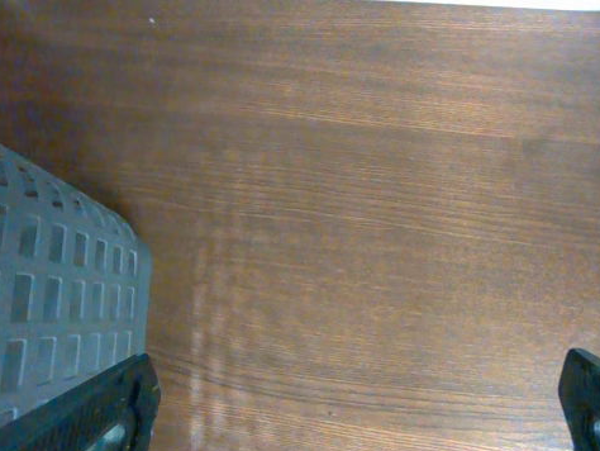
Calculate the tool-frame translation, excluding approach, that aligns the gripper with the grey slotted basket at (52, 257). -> 0.197 m left and 0.058 m down
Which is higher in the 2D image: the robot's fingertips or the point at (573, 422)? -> the robot's fingertips
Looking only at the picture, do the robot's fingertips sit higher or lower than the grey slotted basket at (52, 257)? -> lower
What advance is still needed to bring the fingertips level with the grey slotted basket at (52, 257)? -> 0.153 m
